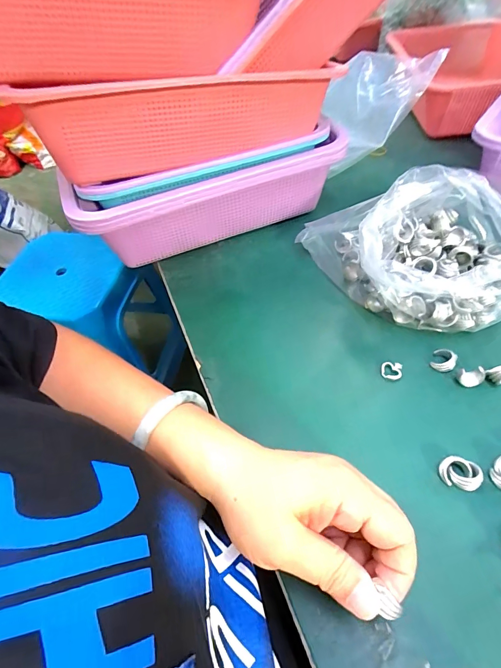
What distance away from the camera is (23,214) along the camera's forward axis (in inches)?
58.15

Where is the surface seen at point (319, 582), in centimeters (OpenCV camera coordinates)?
(3.4, 12.2, 18.3)

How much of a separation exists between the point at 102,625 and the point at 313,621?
0.482 ft

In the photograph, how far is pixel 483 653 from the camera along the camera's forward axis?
19.4 centimetres

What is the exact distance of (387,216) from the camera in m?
0.340

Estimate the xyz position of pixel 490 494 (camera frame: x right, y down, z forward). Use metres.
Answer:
(0.156, 0.104, 0.241)

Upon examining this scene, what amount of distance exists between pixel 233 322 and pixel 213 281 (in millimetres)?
65

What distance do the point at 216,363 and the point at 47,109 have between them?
239 mm

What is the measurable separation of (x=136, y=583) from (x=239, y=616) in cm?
10.3

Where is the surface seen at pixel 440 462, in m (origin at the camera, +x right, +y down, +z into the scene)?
(0.131, 0.088, 0.255)

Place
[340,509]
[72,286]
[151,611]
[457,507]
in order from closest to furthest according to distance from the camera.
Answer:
[151,611], [340,509], [457,507], [72,286]

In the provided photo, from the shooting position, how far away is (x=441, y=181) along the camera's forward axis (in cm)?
33.6

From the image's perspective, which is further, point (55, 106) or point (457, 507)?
point (55, 106)

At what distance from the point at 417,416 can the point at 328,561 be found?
0.462 ft

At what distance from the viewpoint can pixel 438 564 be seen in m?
0.221

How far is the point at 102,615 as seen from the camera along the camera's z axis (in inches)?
4.45

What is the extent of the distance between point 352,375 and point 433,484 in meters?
0.096

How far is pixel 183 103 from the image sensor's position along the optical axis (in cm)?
31.7

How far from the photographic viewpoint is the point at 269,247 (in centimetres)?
42.7

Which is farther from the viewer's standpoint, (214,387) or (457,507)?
(214,387)

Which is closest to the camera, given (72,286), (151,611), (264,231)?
(151,611)

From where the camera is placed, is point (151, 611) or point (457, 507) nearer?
point (151, 611)

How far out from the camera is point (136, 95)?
0.955ft
